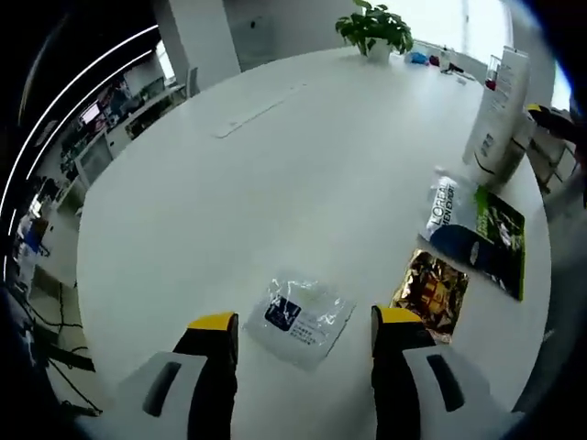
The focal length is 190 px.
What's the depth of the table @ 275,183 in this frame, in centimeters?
Roughly 20.9 cm.
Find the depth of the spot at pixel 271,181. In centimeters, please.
Roughly 21.3 cm.
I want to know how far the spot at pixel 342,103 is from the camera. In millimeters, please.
Roughly 313 mm.
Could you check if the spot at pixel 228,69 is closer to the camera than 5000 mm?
Yes.
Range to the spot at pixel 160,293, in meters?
Roughly 0.154 m.
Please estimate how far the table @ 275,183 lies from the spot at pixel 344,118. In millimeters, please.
Roughly 169 mm.
